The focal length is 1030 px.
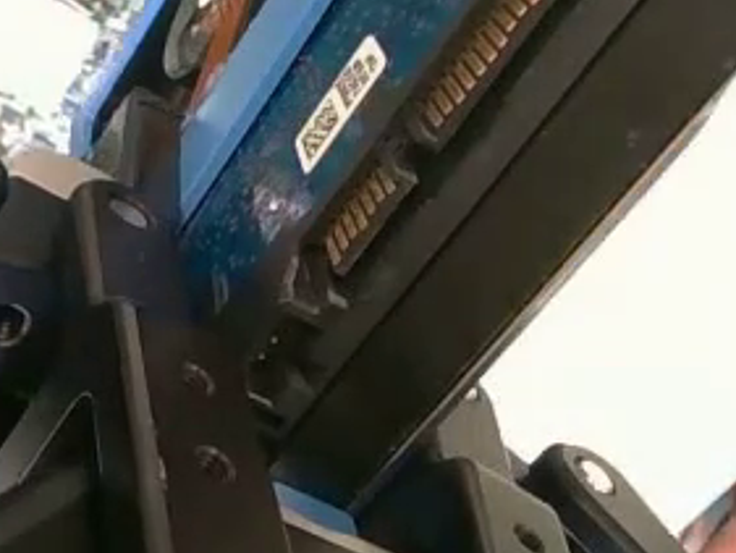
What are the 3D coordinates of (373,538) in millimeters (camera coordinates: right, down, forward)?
(0, 27, 108)

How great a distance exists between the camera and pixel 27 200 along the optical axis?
108 millimetres

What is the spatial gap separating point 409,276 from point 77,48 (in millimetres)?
348

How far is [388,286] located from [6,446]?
1.61 inches

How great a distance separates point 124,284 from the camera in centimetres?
9.6

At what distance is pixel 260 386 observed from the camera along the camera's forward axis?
0.106 meters

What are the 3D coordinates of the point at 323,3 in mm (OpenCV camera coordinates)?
(-5, -31, 118)

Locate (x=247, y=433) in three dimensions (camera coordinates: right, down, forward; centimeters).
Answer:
(-1.0, 1.3, 8.6)

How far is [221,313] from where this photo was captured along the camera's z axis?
0.111 metres

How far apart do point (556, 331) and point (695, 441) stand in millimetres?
119

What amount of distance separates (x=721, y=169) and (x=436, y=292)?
447mm

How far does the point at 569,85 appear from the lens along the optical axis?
0.303 ft

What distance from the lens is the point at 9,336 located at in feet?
0.337

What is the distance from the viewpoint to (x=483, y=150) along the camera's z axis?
0.316 ft

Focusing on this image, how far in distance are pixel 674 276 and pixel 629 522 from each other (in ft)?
1.471

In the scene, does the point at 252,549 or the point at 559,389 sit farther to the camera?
the point at 559,389

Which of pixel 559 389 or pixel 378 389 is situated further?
pixel 559 389

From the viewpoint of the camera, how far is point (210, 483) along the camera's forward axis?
78 mm

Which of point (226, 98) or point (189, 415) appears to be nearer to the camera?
point (189, 415)

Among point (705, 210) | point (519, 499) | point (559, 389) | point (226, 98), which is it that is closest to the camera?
point (519, 499)

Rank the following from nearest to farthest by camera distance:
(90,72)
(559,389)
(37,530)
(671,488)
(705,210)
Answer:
(37,530) < (90,72) < (705,210) < (559,389) < (671,488)

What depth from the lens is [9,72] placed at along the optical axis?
41.2 cm

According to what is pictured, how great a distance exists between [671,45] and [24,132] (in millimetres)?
381
